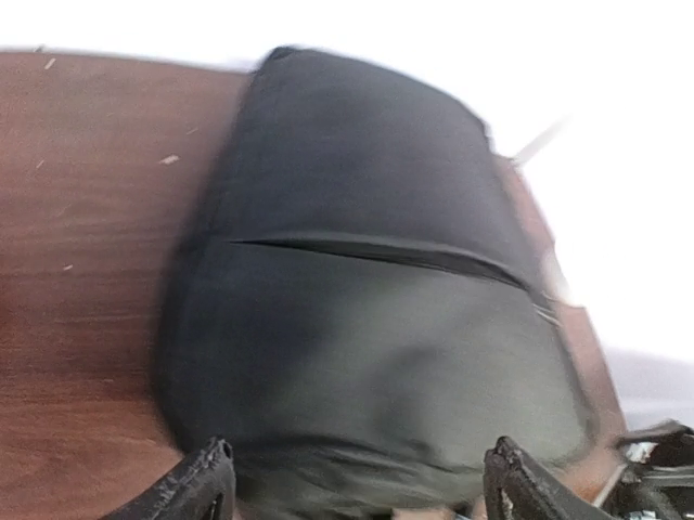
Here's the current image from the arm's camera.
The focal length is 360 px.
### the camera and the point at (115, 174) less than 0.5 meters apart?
yes

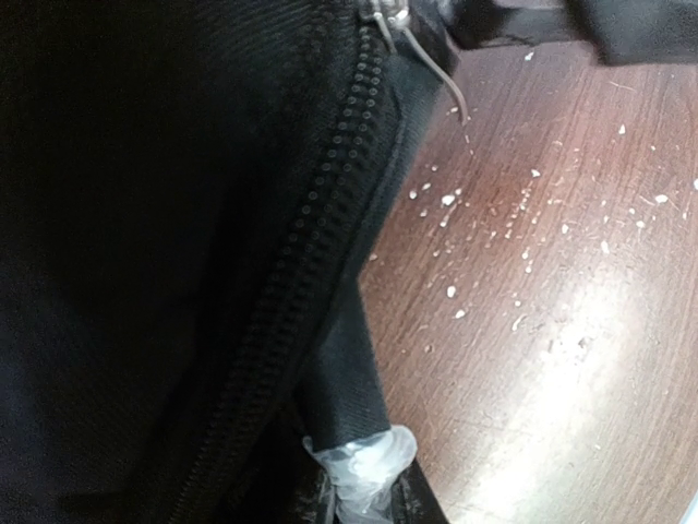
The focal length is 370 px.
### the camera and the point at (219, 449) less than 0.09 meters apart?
yes

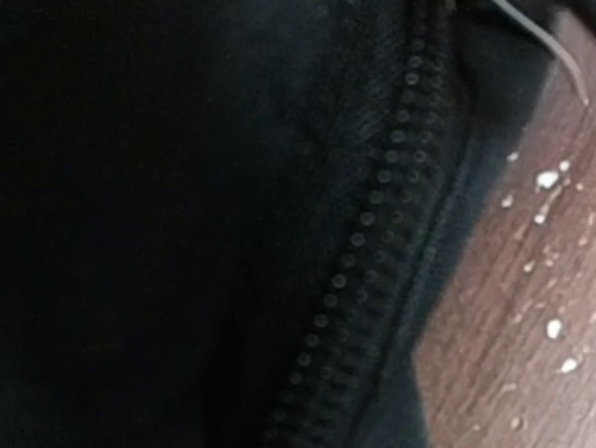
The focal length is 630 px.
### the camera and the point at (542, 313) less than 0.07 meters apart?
no

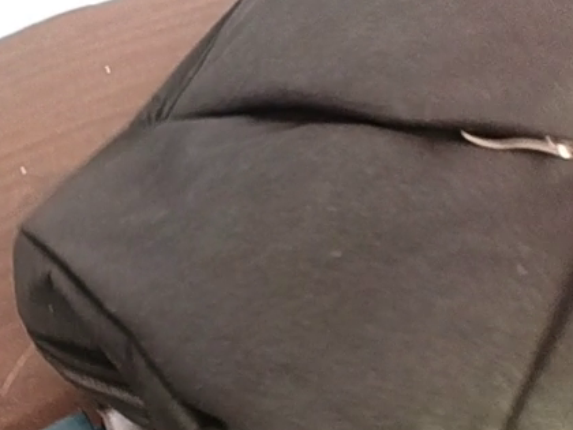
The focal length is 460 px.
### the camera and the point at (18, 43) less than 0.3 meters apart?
no

